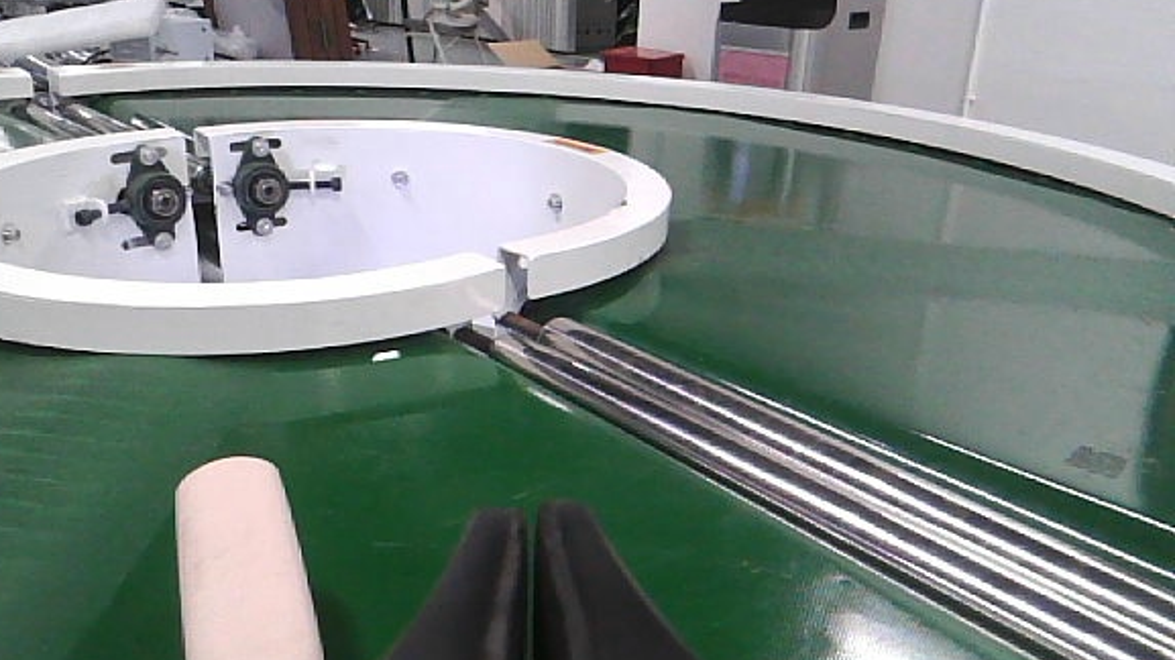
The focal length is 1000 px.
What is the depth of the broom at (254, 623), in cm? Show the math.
Real span: about 3.9 cm
Opposite edges: (184, 636), (314, 613)
Apparent span = sqrt((314 - 184)^2 + (636 - 613)^2) = 132 px
Depth = focal length * real span / apparent span = 1000 * 3.9 / 132 = 29.5 cm
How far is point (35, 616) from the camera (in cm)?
38.8
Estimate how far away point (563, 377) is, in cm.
60.9
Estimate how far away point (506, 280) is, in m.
0.68
